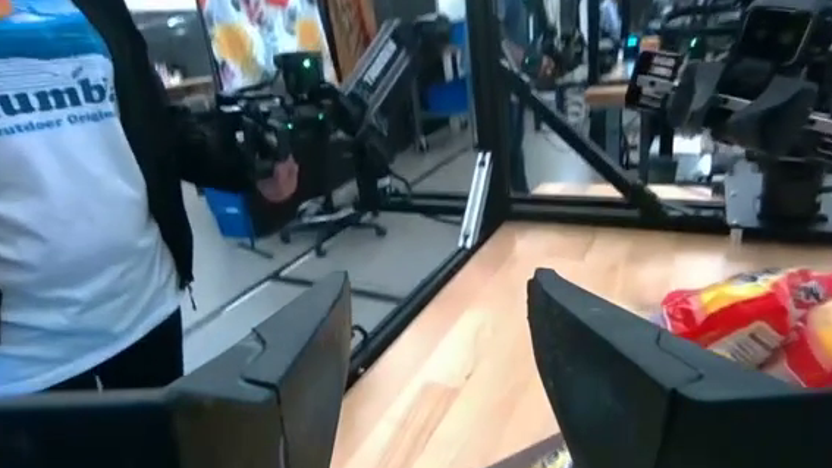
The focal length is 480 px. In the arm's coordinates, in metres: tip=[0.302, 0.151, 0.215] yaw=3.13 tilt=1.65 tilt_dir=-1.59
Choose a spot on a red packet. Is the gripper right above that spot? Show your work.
Red packet: at (754, 319)
Spot straight below the gripper: below the picture
Offset right in the picture ≈ 0.158 m
Offset up in the picture ≈ 0.117 m
Picture right, in the arm's axes = (cos(yaw), sin(yaw)) = (cos(3.13), sin(3.13)) = (-1.000, 0.012)
Picture up, in the arm's axes = (-sin(yaw), cos(yaw)) = (-0.012, -1.000)
Move = offset right × picture right + offset up × picture up = 0.158 × (-1.000, 0.012) + 0.117 × (-0.012, -1.000) = (-0.159, -0.115) m
Goal = tip + move = (0.302, 0.151) + (-0.159, -0.115) = (0.143, 0.036) m
Distance to move = √((-0.159)² + (-0.115)²) = 0.196 m
Lined up (within 0.02 m)? 0.196 ≥ 0.02, so no
